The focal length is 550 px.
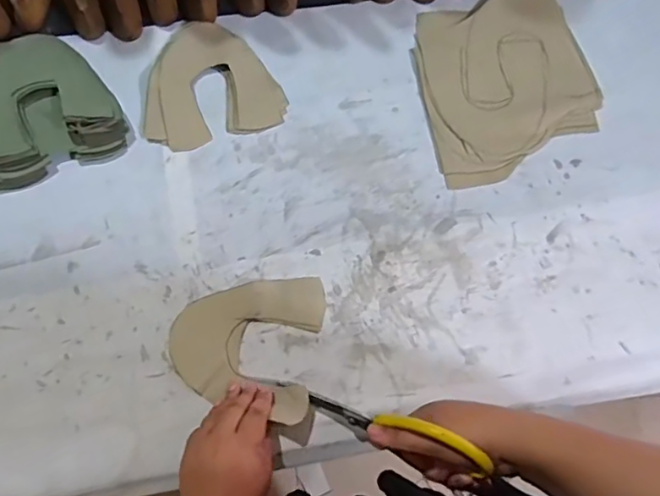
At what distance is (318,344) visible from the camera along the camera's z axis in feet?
1.965

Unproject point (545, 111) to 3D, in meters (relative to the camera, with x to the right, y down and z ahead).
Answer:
(0.265, -0.170, 0.726)

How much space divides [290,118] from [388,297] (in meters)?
0.258

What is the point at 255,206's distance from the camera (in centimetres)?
65.2

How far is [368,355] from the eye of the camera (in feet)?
1.979

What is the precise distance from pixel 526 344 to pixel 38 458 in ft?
1.717

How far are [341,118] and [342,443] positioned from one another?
0.391 meters

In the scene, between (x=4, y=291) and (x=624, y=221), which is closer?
(x=4, y=291)

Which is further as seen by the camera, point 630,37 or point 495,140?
point 630,37

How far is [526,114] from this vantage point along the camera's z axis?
0.716 metres

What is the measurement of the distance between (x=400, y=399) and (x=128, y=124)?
0.458 meters

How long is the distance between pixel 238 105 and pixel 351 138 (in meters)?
0.150

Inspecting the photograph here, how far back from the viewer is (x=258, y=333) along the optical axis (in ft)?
1.944

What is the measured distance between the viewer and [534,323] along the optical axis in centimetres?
63.5

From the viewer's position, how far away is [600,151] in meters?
0.726

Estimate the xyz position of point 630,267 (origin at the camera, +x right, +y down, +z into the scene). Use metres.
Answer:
(0.339, 0.022, 0.674)

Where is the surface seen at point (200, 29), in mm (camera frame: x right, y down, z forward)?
(-172, -290, 715)

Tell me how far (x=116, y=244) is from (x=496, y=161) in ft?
1.527

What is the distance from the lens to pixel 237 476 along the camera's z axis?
47.5cm

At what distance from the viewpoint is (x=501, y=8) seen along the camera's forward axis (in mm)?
781

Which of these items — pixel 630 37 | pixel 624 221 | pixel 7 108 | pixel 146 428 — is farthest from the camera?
pixel 630 37

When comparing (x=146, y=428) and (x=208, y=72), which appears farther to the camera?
(x=208, y=72)

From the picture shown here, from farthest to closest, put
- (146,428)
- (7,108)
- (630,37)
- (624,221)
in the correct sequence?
(630,37)
(624,221)
(7,108)
(146,428)
